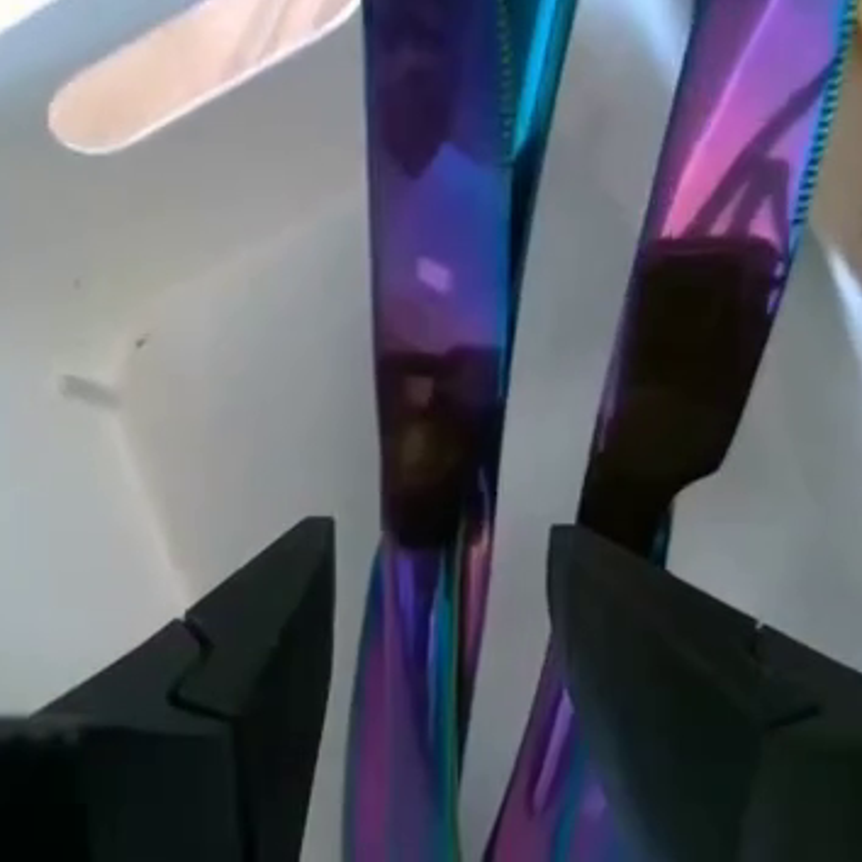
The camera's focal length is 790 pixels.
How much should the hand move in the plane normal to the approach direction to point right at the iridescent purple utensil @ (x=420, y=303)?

Left: 3 millimetres, then up: 35 millimetres

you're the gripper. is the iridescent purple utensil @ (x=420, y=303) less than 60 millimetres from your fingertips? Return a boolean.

True

